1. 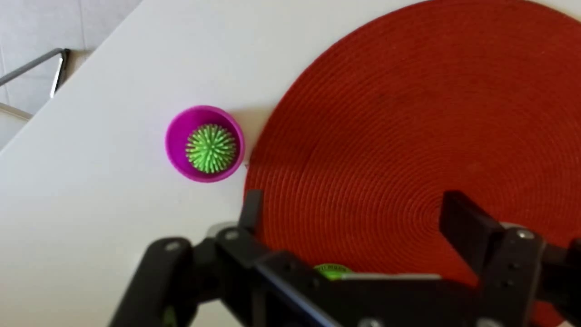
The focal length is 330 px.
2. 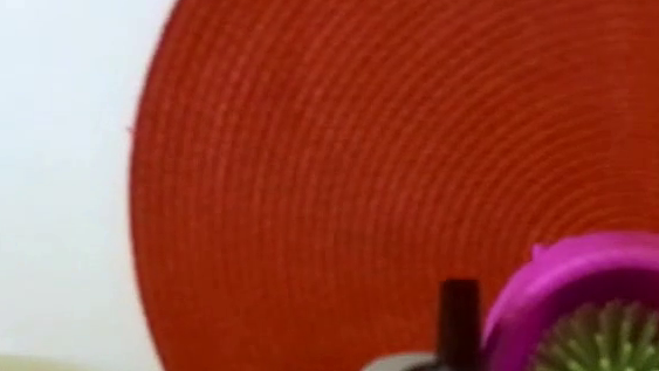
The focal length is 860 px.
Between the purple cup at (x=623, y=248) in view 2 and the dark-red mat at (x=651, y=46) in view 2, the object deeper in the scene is the dark-red mat.
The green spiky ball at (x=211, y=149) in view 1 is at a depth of 25.9 centimetres.
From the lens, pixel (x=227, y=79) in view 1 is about 27.2 centimetres away.
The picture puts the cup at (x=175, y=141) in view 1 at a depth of 25.8 centimetres.
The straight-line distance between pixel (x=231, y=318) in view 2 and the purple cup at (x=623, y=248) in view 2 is 21.4 centimetres.
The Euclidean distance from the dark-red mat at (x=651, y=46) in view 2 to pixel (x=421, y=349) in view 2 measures 14.3 centimetres.
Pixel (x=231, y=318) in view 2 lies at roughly 34.7 centimetres from the camera.
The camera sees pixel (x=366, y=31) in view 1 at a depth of 26.4 centimetres.
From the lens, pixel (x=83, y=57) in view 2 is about 32.8 centimetres away.
